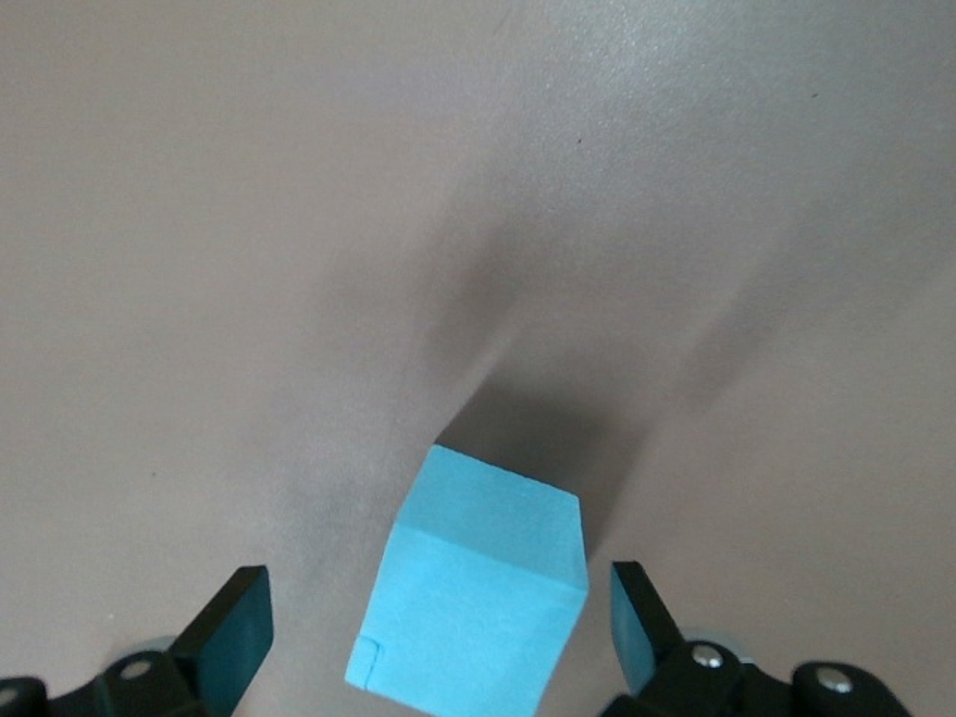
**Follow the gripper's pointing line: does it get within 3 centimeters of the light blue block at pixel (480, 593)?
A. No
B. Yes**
B.

